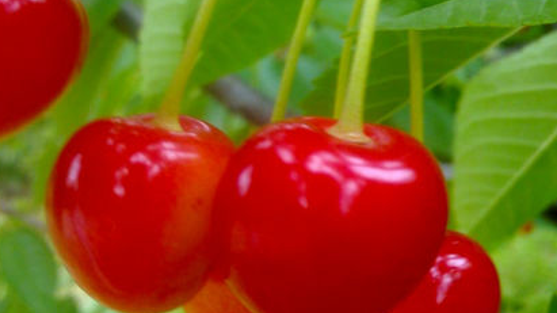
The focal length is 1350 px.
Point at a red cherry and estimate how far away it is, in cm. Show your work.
Pixel: (328, 224)
Edge pixels: (220, 248), (445, 194)
Apparent size = sqrt((445 - 220)^2 + (248 - 194)^2) = 231 px
True size ≈ 2.0 cm
Depth = focal length * true size / apparent size = 1350 * 2.0 / 231 = 11.7 cm
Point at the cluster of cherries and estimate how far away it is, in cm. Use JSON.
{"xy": [217, 199], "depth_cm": 12.7}
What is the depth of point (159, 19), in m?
0.18
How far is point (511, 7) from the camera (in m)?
0.12
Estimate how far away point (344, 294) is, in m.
0.12
